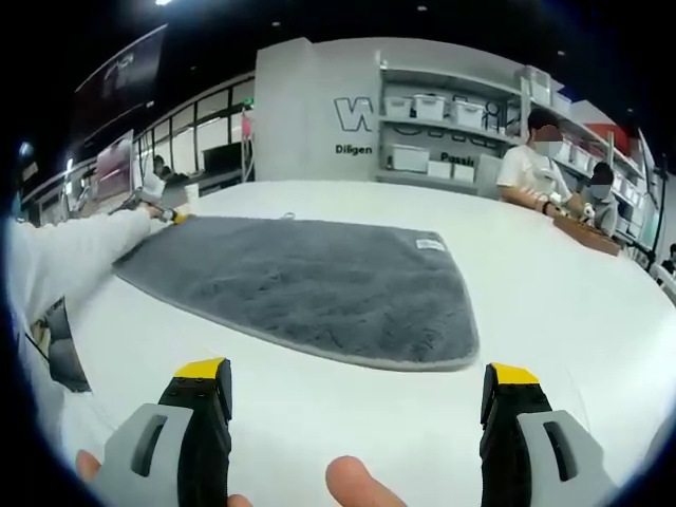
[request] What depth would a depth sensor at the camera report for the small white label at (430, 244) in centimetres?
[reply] 38.7 centimeters
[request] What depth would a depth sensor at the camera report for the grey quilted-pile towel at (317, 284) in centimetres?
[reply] 27.2 centimeters
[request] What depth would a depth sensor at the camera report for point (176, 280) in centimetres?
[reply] 27.2 centimeters
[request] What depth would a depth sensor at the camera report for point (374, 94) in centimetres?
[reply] 212.0 centimeters
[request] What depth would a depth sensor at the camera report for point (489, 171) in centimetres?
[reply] 122.3 centimeters
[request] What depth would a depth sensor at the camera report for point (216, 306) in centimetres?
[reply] 22.9 centimeters
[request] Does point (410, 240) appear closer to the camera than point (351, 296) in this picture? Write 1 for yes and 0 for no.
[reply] 0
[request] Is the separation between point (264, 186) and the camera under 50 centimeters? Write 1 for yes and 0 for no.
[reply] 0
